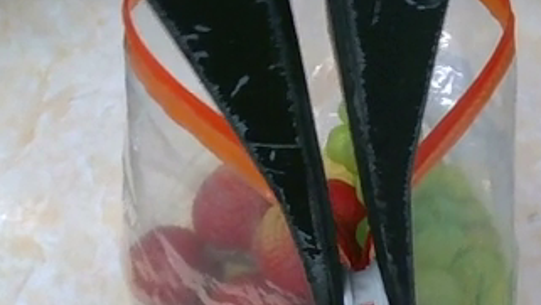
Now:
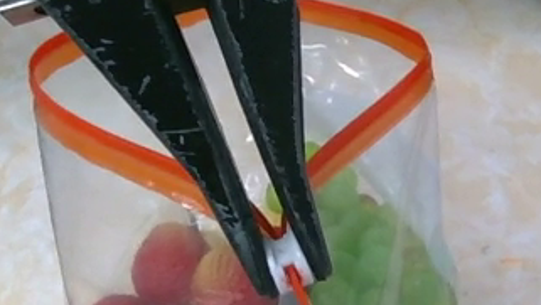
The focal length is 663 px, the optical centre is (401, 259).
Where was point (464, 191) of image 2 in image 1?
[517, 152]
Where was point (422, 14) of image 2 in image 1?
out of view
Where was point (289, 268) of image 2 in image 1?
moved
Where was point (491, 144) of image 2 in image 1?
out of view
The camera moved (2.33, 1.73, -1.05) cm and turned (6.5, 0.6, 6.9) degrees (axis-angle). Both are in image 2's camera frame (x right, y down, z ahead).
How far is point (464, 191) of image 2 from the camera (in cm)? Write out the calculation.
Match in image 1: (517, 152)
Lens distortion: small
Without the rotation = (517, 152) rotated by (-6.5, -0.6, -6.9) degrees = (499, 216)
Parallax in x = 499 - 464 = 35 px
Pixels from centre = 499 - 401 = 98 px
Depth = (focal length × move right - pixels from centre × move ahead) / parallax = (663 × 2.33 - 98 × (-1.05)) / 35 = (1544.79 - (-102.9)) / 35 = 1647.69 / 35 = 47.1 cm
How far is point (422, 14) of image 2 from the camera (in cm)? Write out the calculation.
Match in image 1: out of view, so can't triangulate
Estimated depth ≈ 53.4 cm
